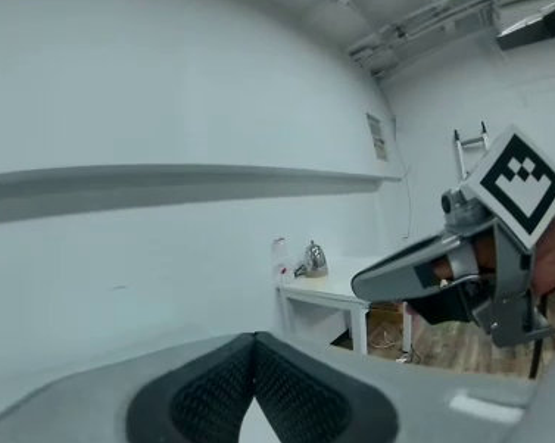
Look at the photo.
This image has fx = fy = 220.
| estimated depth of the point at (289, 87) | 159.1 cm |
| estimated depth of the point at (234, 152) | 117.8 cm |
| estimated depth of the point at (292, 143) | 151.0 cm |
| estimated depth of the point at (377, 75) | 309.7 cm |
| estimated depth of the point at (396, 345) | 173.7 cm |
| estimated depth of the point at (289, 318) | 146.1 cm |
